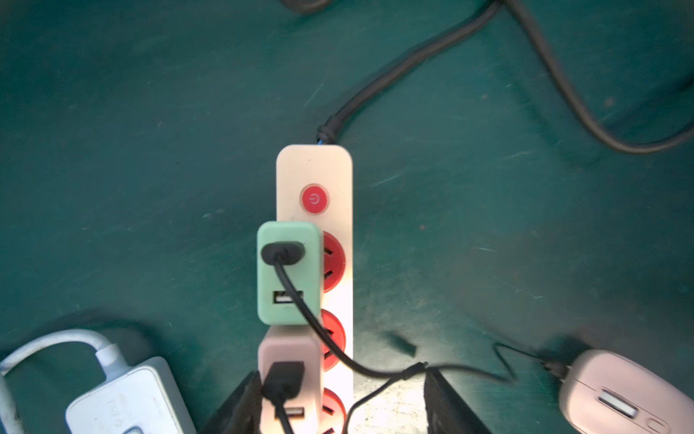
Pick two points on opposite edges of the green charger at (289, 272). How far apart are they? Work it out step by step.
Actual span ≈ 2.7 cm
Edges: (256, 273), (323, 272)
Span in pixels = √((323 - 256)² + (273 - 272)²) = 67 px
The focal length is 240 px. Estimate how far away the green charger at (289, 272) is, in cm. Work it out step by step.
Depth = focal length · actual span / span in pixels = 240 · 2.7 / 67 = 9.7 cm
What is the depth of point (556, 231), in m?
0.181
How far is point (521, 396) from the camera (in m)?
0.181
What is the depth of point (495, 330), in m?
0.180
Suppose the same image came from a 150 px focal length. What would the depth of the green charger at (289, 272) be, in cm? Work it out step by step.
Depth = focal length · actual span / span in pixels = 150 · 2.7 / 67 = 6.0 cm
